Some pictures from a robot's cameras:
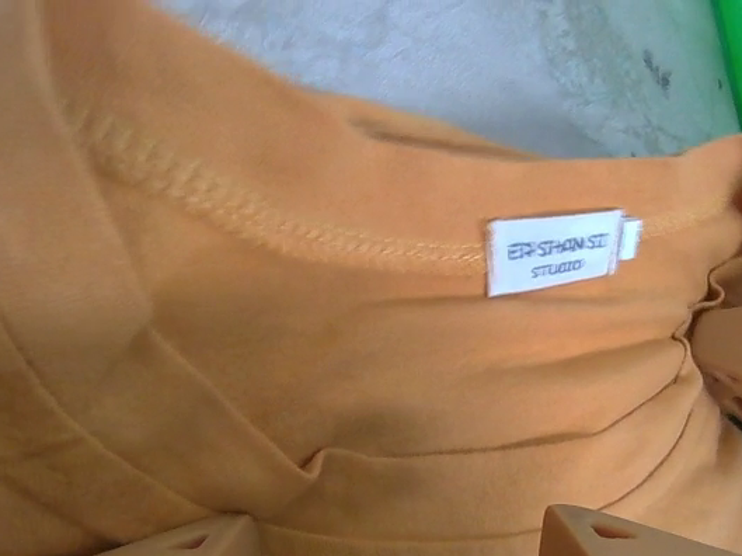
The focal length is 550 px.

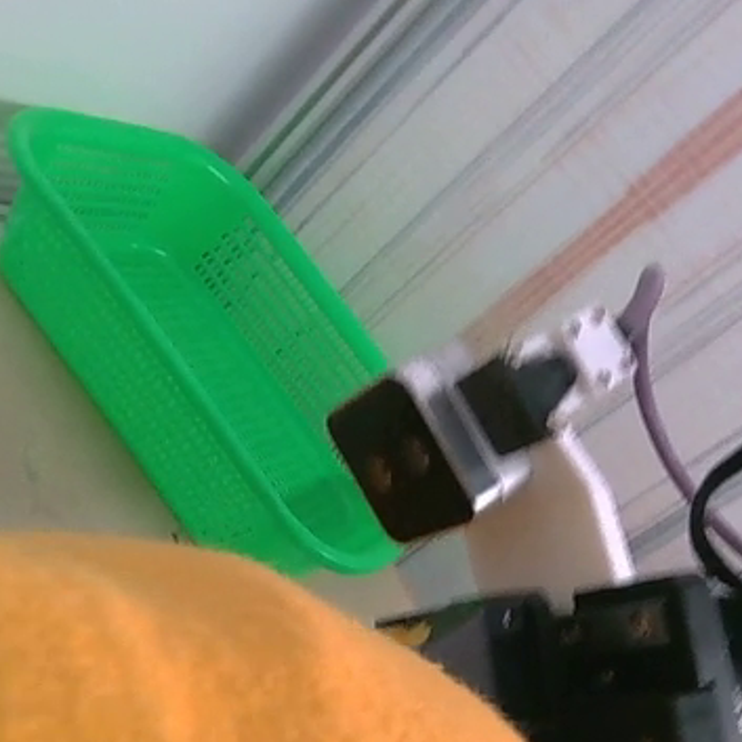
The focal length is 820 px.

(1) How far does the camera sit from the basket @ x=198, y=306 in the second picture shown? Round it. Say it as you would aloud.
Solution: seventy-two centimetres
